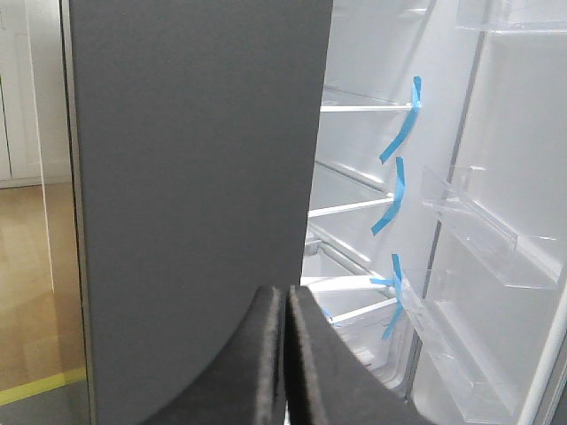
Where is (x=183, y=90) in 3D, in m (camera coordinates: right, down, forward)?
(-0.149, -0.155, 0.652)

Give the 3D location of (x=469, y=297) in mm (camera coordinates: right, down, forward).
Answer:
(422, 233, 1004)

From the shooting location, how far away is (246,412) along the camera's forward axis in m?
0.062

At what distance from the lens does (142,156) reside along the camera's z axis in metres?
0.645

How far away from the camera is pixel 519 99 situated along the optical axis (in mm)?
869

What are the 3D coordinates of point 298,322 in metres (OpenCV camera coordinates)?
(0.003, 0.027, 0.092)

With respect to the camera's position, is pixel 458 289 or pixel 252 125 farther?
pixel 458 289

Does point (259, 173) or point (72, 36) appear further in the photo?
point (259, 173)

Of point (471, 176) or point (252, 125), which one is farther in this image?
point (471, 176)

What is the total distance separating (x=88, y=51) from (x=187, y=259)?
1.156 feet

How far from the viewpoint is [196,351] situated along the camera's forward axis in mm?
815

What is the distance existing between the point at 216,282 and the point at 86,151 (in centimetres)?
32.3

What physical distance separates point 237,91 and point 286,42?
0.113m

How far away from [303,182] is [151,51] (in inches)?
14.08

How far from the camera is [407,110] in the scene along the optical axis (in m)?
1.143

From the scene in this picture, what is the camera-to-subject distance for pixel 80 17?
55.0cm

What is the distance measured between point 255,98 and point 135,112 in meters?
0.194

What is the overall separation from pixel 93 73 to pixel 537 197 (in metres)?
0.749

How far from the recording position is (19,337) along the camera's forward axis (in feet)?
5.561

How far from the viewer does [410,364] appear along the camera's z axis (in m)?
1.268

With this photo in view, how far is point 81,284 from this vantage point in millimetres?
689

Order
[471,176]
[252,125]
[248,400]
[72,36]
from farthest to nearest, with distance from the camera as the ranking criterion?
[471,176] → [252,125] → [72,36] → [248,400]

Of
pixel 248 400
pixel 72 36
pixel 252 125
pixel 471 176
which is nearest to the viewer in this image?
pixel 248 400
